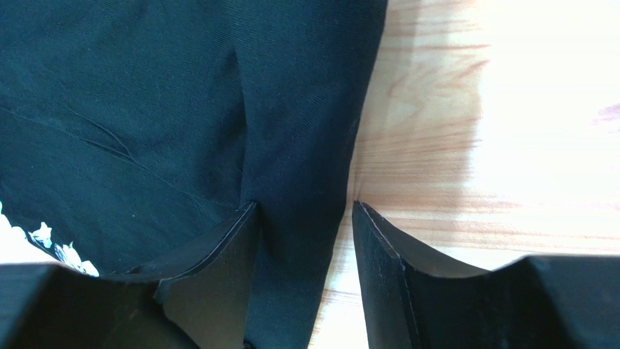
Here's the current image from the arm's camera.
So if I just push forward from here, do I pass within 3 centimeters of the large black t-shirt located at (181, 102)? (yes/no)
no
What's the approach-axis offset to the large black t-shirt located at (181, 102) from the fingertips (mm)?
47 millimeters
